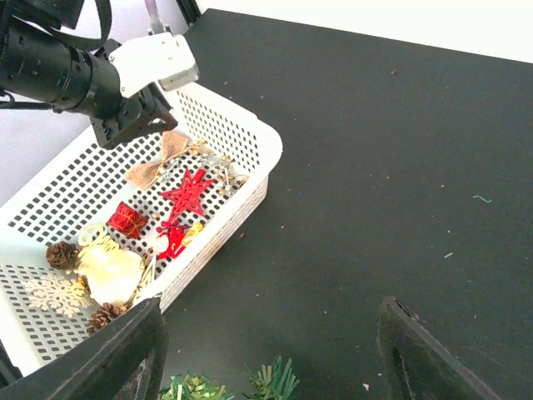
(1) quick one: x, y, z of the burlap bow from the camera in cm? axes x forward, y right, z up.
Solution: (49.1, -18.3, 3.9)
(2) What are the coordinates, in cm, of the red star in a camera-centered frame with axes x forward, y right, z up?
Solution: (46.8, -11.3, 0.7)
